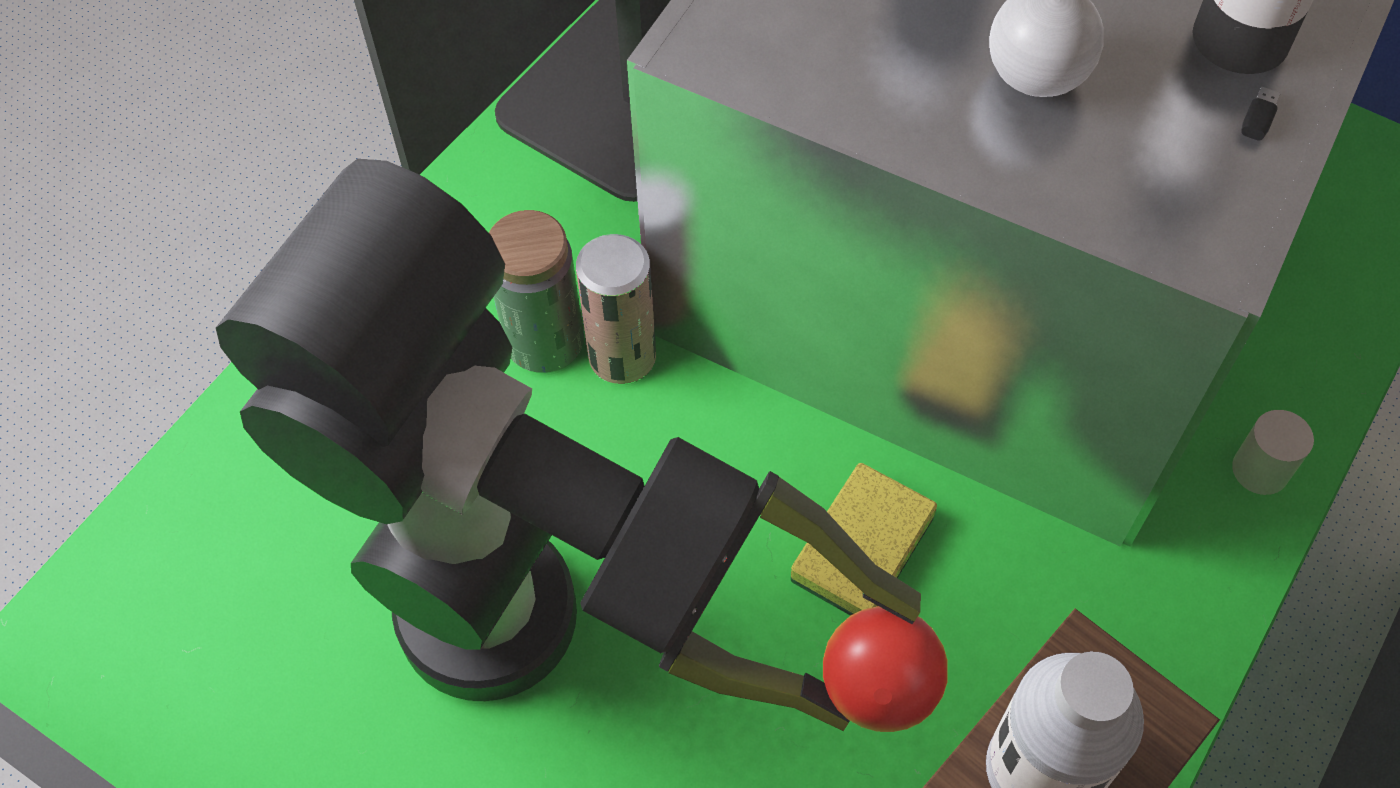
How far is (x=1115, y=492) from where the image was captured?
107.1 cm

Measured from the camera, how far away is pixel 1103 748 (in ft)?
2.133

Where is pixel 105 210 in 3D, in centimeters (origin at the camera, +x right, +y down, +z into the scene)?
(-80.4, -24.8, 207.7)

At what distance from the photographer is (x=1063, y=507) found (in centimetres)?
112.3

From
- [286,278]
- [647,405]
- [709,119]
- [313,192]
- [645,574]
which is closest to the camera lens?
[286,278]

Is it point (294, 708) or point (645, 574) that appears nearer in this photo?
point (645, 574)

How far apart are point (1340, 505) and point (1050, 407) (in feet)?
3.216

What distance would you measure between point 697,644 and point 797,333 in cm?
34.9

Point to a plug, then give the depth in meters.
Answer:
(1260, 114), 0.916 meters

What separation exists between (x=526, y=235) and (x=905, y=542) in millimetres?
351

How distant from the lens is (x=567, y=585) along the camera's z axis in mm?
1080

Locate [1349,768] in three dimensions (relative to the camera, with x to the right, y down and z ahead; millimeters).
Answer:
(665, 384, 1573)

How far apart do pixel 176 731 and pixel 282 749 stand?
7.7cm

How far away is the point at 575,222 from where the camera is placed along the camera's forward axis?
50.34 inches

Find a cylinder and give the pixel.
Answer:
[1272,452]

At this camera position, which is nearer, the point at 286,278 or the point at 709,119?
the point at 286,278

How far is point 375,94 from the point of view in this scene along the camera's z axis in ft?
7.131

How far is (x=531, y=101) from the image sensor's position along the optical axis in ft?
4.366

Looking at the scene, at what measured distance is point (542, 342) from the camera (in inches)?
45.73
